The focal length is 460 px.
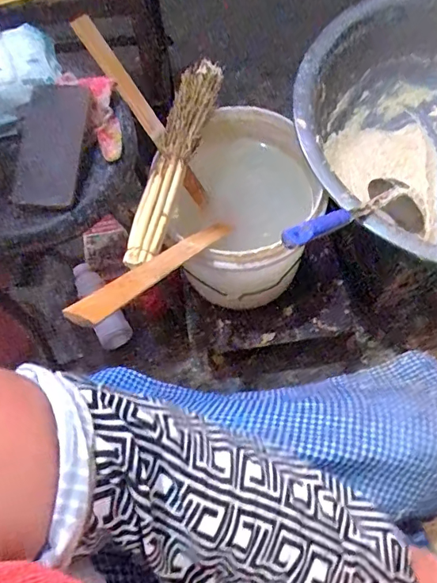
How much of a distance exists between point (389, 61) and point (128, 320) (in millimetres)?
659

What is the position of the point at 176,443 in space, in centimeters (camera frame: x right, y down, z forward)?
(-2.2, 8.0, 24.4)

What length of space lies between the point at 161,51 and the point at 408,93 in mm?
552

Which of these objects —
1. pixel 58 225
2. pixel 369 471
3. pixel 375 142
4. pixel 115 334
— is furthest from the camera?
pixel 115 334

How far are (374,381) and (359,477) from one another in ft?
0.434

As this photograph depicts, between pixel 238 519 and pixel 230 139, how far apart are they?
0.599 m

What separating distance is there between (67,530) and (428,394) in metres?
0.365

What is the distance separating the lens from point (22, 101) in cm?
57.6

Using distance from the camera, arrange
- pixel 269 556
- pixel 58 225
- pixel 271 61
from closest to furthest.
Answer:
pixel 269 556 < pixel 58 225 < pixel 271 61

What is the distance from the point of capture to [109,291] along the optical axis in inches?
16.61

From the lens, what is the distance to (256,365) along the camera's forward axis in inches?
36.73

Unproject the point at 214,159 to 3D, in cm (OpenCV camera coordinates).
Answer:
(-0.6, -21.2, 74.6)

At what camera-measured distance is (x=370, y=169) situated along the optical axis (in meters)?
0.758

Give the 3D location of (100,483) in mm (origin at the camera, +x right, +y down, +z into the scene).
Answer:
(-54, 89, 214)

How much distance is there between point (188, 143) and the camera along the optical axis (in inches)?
24.51

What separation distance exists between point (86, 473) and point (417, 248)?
50.3 cm

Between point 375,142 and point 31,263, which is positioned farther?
point 31,263

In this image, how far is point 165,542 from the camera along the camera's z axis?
25.2cm

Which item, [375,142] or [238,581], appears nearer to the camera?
[238,581]

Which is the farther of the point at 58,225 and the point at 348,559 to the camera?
the point at 58,225

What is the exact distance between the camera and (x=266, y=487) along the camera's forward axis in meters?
0.263

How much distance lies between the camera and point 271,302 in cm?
81.4

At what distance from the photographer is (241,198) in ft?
2.656
